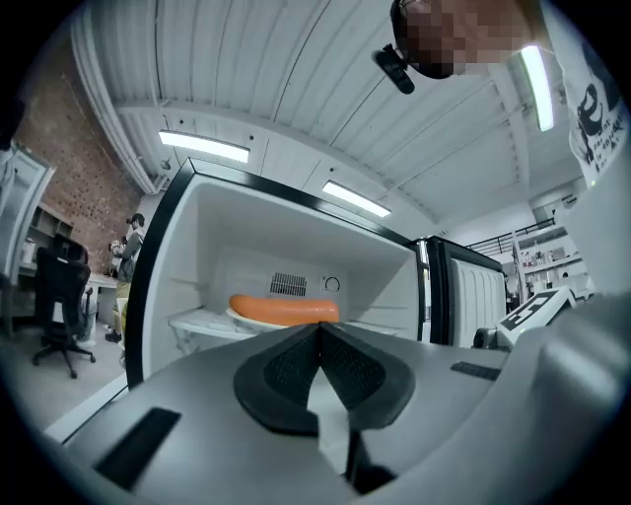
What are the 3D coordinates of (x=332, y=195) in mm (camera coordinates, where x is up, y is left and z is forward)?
(993, -286, 2545)

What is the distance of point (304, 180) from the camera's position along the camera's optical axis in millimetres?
2252

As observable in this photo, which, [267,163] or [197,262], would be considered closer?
[197,262]

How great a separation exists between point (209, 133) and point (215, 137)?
97 mm

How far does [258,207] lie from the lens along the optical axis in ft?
0.553

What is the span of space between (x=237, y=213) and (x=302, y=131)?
6.131 ft

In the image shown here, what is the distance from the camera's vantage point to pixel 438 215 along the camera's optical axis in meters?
2.557

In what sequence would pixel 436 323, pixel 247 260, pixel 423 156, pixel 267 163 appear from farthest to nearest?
1. pixel 267 163
2. pixel 423 156
3. pixel 247 260
4. pixel 436 323

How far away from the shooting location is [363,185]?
2.102 m

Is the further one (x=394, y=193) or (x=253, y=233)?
(x=394, y=193)

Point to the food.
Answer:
(284, 310)

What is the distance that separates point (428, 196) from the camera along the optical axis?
7.108ft

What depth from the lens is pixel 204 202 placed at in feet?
0.476

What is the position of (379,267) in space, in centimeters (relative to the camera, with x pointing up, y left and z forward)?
(-3.8, -14.5, 32.9)

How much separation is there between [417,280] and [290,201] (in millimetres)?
266

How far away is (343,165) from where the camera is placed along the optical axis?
1678 millimetres

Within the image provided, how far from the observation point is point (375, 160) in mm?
1738

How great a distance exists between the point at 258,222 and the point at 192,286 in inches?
5.25
